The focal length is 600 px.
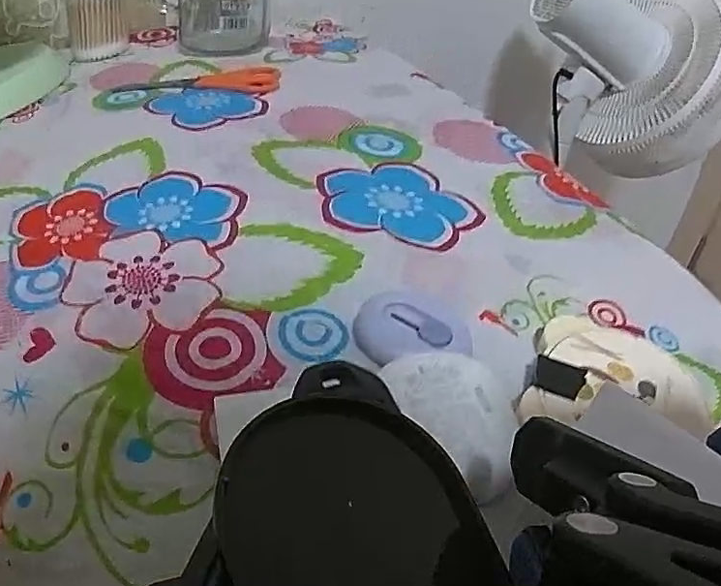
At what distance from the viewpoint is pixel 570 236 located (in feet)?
0.96

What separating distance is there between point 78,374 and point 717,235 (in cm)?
127.3

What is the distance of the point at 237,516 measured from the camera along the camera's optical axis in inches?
4.01

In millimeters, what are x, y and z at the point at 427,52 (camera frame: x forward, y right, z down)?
(724, 83, -313)

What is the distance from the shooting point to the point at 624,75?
2.087 feet

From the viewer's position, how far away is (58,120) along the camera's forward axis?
366mm

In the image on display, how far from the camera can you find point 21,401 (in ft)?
0.61

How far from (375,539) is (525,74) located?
830mm

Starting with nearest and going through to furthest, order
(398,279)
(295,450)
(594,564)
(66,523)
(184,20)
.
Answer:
(594,564)
(295,450)
(66,523)
(398,279)
(184,20)

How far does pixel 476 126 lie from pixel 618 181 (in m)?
0.81

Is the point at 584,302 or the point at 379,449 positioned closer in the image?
the point at 379,449

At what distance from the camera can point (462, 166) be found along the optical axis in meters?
0.34

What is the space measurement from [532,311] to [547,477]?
0.14 meters

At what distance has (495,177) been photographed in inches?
13.05

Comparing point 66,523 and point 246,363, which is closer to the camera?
point 66,523

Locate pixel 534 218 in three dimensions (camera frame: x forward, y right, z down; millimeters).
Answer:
(302, 91, -41)

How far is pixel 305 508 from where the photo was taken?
0.11m
